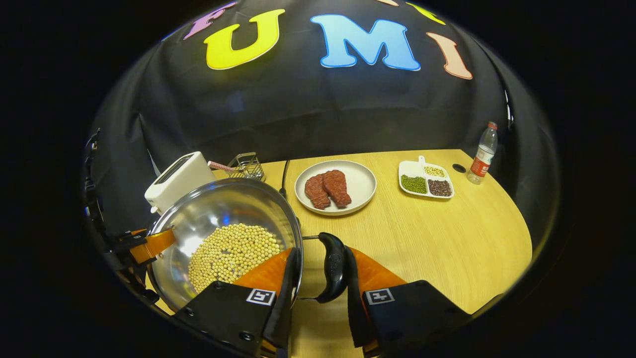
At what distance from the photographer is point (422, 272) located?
7.76 inches

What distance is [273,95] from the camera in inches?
17.32

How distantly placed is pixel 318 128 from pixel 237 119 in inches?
11.84

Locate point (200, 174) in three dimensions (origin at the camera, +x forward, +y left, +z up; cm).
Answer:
(37.1, 35.2, 2.9)

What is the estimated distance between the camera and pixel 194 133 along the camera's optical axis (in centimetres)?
47.5

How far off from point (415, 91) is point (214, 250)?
733 millimetres

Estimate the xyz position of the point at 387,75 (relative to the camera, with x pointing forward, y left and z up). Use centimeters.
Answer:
(38.0, -22.1, 40.4)

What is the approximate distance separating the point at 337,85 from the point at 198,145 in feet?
1.988

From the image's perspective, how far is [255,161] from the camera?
1.490 ft

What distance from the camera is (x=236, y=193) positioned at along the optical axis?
0.746ft

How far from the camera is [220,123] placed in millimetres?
480

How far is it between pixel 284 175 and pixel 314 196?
149 mm

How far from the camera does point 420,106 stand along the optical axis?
1.436 ft

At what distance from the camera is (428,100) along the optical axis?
0.415 m

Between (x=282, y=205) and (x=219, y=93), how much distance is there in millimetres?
556

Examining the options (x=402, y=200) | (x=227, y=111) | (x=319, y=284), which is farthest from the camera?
(x=227, y=111)

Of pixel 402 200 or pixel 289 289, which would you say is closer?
pixel 289 289

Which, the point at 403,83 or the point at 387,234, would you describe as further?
the point at 403,83

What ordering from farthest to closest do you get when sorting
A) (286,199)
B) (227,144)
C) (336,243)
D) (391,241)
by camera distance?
(227,144) → (286,199) → (391,241) → (336,243)

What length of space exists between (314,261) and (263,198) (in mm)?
160

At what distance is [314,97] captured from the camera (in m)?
0.448

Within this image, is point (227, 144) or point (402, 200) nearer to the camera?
point (402, 200)

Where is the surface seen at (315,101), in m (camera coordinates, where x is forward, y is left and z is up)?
(0.458, 0.016, 0.303)
